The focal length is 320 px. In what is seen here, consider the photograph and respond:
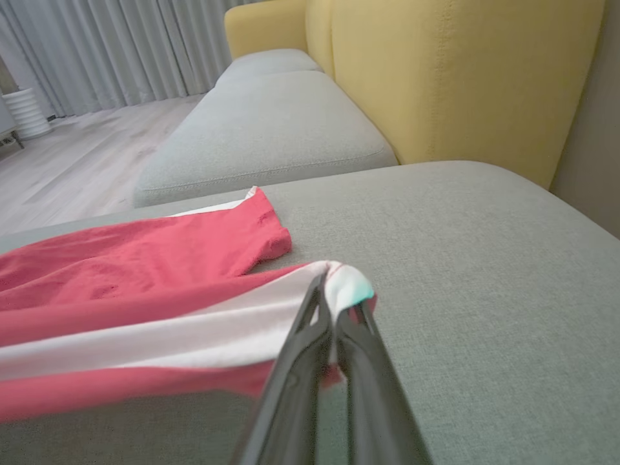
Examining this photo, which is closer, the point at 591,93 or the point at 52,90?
the point at 591,93

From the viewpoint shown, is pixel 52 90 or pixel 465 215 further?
pixel 52 90

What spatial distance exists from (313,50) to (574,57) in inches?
71.80

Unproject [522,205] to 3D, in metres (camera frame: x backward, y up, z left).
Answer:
(-0.358, 0.032, -0.249)

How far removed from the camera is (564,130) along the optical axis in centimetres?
58.3

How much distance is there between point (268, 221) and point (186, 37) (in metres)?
3.590

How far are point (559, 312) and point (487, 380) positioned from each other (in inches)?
3.61

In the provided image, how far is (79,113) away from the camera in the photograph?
11.303 feet

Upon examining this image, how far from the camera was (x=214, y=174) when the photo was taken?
0.644 metres

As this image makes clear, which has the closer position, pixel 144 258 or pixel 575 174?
pixel 144 258

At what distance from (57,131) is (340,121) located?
3162mm

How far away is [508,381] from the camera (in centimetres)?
19.0

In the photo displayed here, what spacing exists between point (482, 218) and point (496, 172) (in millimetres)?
157

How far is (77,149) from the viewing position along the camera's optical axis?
7.566 feet

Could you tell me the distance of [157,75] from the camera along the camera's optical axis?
335.5 centimetres

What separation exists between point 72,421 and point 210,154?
0.566 meters

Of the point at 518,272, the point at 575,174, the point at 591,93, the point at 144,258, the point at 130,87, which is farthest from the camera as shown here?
the point at 130,87

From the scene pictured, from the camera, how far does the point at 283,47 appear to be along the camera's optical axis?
100.79 inches

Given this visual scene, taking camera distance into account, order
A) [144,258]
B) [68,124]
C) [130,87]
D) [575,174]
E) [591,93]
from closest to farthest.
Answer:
1. [144,258]
2. [591,93]
3. [575,174]
4. [68,124]
5. [130,87]

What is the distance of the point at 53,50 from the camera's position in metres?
3.159

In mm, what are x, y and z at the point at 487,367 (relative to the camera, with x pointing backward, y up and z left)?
(-199, -91, -119)

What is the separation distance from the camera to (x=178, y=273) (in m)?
0.291

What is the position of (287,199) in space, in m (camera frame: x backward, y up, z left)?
(-0.422, 0.042, 0.029)
